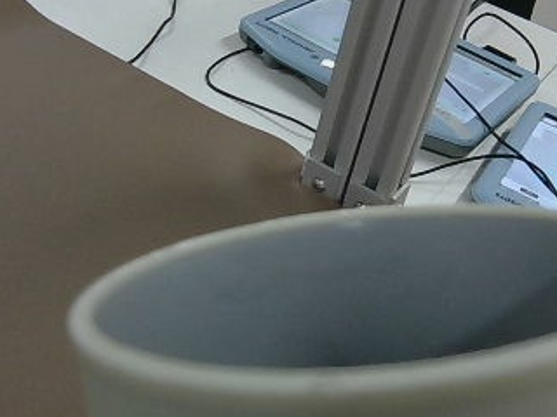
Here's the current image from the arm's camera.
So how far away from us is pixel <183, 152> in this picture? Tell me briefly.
The range from the camera to pixel <183, 152> is 21.7 inches.
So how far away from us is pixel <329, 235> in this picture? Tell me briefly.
The range from the camera to pixel <329, 235> is 6.1 inches.
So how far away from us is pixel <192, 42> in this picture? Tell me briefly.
The range from the camera to pixel <192, 42> is 35.1 inches.
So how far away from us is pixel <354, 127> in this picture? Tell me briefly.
The range from the camera to pixel <354, 127> is 19.6 inches.
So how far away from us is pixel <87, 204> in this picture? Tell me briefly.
The range from the camera to pixel <87, 204> is 19.5 inches.
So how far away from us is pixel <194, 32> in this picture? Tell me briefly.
The range from the camera to pixel <194, 32> is 35.8 inches.
